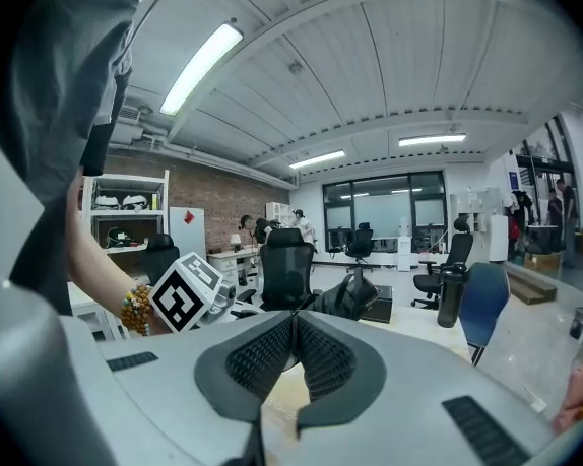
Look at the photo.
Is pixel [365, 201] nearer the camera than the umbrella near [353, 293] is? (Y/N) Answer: N
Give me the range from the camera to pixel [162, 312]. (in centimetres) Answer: Estimated at 13.9cm.
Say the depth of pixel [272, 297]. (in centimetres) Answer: Close to 146.0cm.
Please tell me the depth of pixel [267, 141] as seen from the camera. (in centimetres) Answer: 286.0cm or so.
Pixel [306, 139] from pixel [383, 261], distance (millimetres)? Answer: I'd say 3509mm.
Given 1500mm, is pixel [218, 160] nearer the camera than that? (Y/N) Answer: N
